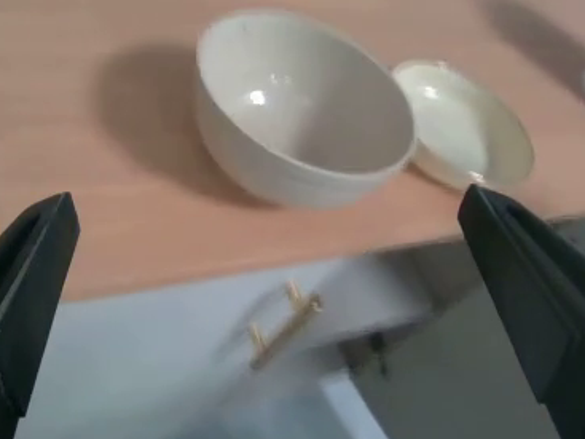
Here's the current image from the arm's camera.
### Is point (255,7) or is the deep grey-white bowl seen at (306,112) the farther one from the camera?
point (255,7)

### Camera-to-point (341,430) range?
110.3 cm

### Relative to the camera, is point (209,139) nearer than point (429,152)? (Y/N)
Y

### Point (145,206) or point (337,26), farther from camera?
point (337,26)

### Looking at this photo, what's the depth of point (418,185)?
38.7 cm

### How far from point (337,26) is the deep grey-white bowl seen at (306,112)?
17.9 cm

